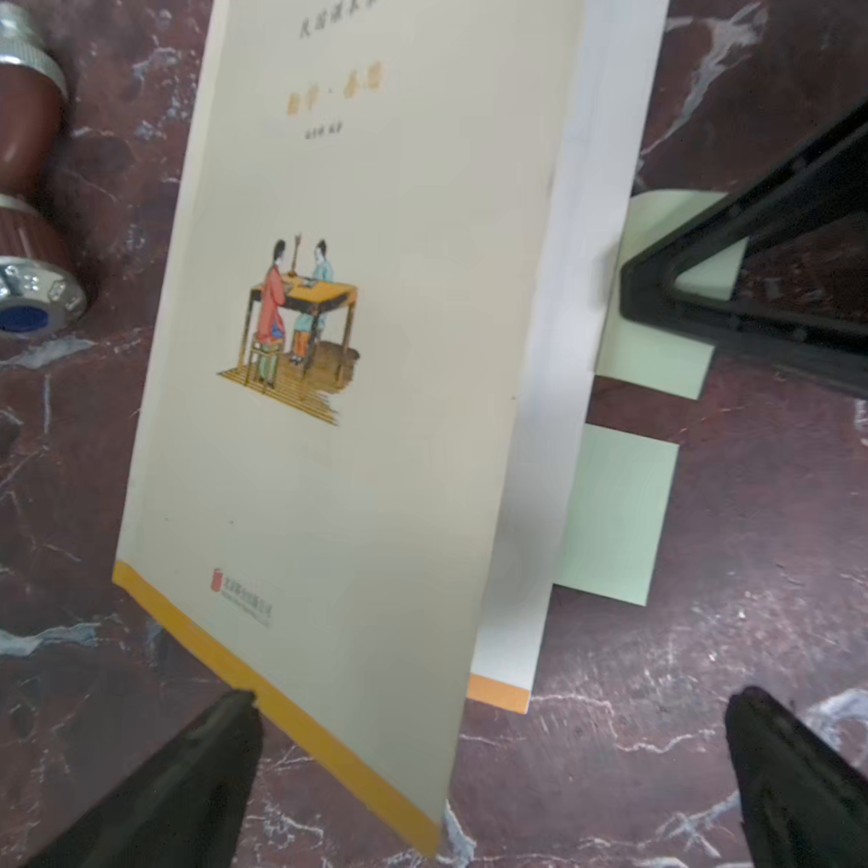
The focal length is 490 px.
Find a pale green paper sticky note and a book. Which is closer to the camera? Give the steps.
Pale green paper sticky note: at (626, 465), depth ≈ 16.2 cm
Book: at (365, 273), depth ≈ 13.4 cm
Compare the depths: 13.4 < 16.2
Answer: book
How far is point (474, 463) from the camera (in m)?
0.104
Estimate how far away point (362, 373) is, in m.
0.130
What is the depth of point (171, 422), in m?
0.174
